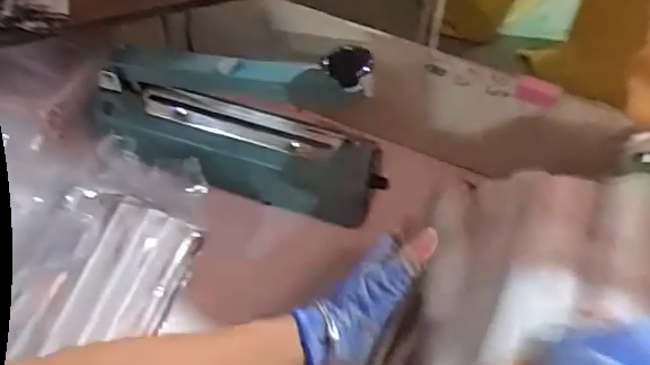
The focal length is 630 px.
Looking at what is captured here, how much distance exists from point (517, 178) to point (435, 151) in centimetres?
20.6

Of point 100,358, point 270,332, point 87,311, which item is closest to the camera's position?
point 100,358

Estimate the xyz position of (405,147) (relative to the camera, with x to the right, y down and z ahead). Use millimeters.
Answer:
(94, -42, 732)

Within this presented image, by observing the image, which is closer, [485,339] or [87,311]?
[485,339]

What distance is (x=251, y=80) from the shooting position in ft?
1.960

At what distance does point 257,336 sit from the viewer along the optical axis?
0.469 m

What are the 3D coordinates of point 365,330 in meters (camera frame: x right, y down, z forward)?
(0.030, 0.112, 0.475)

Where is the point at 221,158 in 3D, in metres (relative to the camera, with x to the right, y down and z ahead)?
(-0.110, -0.026, 0.665)

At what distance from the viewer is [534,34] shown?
1589 millimetres

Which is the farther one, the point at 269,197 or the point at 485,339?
the point at 269,197

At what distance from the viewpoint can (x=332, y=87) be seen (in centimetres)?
56.8

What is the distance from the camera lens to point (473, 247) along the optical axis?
0.533m

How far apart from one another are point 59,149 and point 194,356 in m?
0.353

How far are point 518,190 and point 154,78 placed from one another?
0.376m

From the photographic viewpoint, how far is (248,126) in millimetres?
650

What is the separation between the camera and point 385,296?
47.1 cm

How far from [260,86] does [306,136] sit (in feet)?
0.243

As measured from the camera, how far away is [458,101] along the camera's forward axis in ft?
2.157

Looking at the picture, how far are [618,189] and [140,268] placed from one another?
42.3 centimetres

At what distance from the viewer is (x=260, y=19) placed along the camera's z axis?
691 millimetres

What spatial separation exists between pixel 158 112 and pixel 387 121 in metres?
0.252

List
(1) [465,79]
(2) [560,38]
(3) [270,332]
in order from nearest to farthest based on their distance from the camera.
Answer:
(3) [270,332] → (1) [465,79] → (2) [560,38]

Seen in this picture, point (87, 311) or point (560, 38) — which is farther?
point (560, 38)
